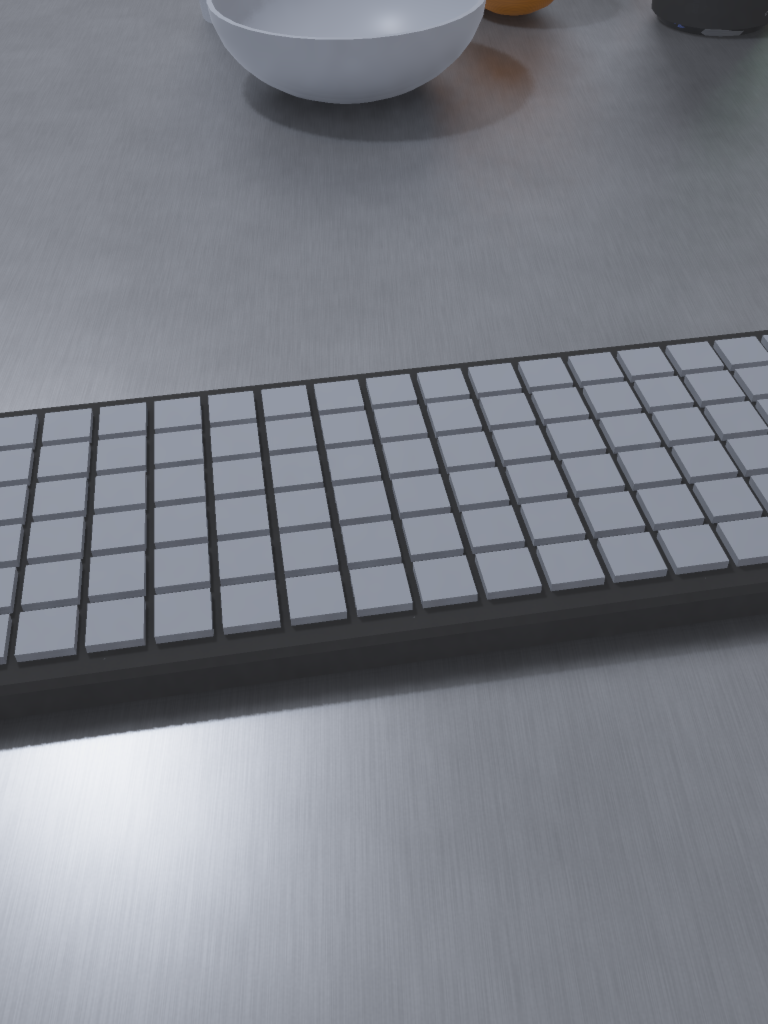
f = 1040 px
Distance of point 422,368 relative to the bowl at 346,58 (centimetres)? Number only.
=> 24.9
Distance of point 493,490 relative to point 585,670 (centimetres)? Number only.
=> 6.6
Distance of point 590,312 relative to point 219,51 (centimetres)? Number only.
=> 37.6
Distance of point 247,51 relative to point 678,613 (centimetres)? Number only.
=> 41.8
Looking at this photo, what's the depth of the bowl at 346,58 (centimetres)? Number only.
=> 55.1
